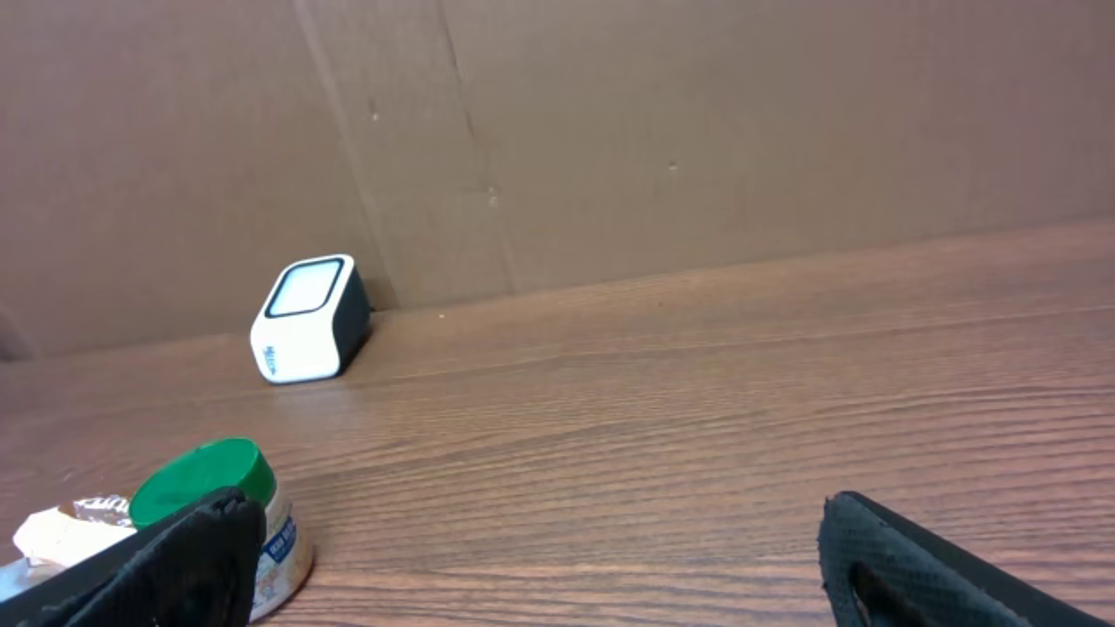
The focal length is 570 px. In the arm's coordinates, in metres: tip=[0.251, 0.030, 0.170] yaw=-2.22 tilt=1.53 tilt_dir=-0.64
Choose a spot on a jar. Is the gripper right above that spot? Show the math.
Jar: pixel (227, 462)
Going straight down, the gripper lands: below the image
Gap right in the image ~ -0.207 m
Gap up in the image ~ 0.169 m
Image right, in the arm's axes = (cos(yaw), sin(yaw)) = (cos(-2.22), sin(-2.22)) = (-0.605, -0.797)
Image up, in the arm's axes = (-sin(yaw), cos(yaw)) = (0.797, -0.605)
Move = gap right * image right + gap up * image up = -0.207 * (-0.605, -0.797) + 0.169 * (0.797, -0.605) = (0.260, 0.063) m
Goal = tip + move = (0.251, 0.030) + (0.260, 0.063) = (0.511, 0.093) m
Distance to move = sqrt(0.260**2 + 0.063**2) = 0.268 m
Lined up (within 0.02 m)? 0.268 >= 0.02, so no
